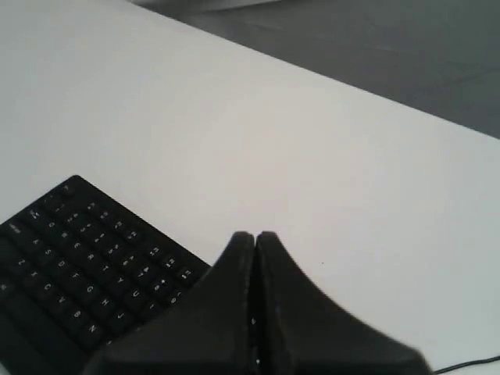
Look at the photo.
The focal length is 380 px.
> Is the keyboard at <69, 258> less than 200 millimetres from where the fingers end?
No.
